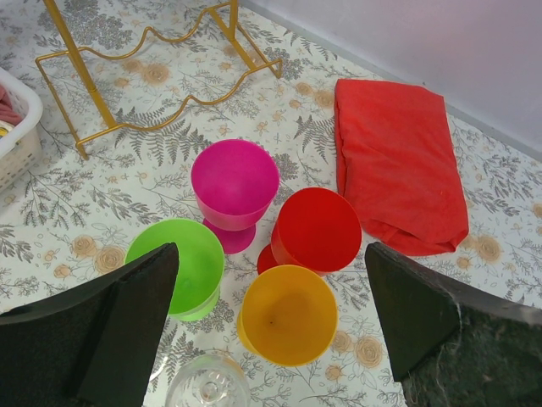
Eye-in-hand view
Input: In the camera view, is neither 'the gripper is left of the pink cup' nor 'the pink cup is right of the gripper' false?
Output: no
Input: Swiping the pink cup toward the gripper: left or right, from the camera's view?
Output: right
